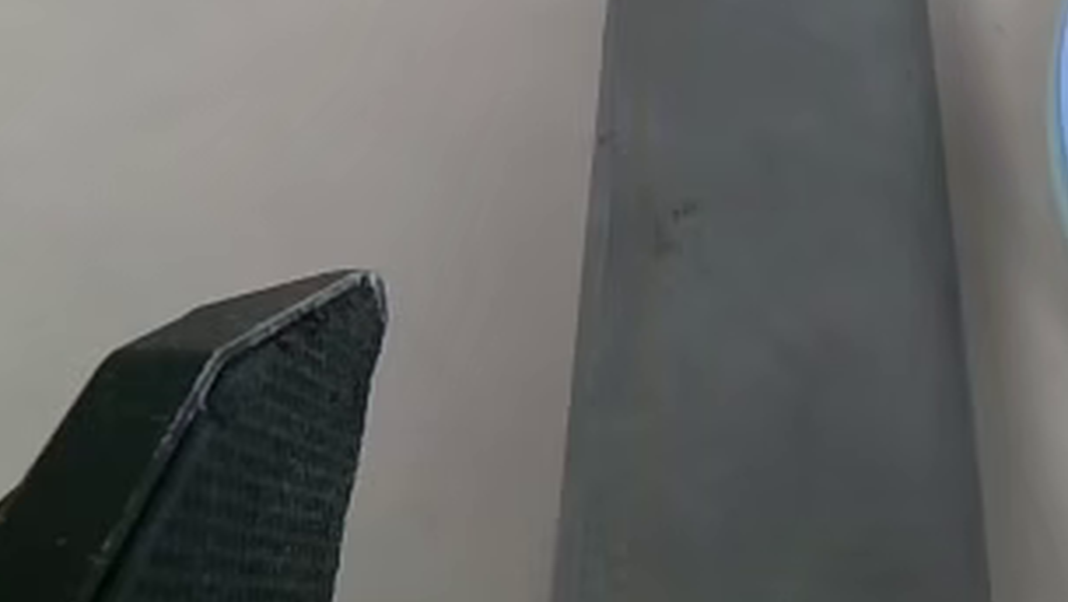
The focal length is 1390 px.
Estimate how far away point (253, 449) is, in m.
0.078
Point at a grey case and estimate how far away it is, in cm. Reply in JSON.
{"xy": [775, 551], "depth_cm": 19.0}
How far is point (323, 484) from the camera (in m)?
0.091
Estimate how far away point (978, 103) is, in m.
0.258
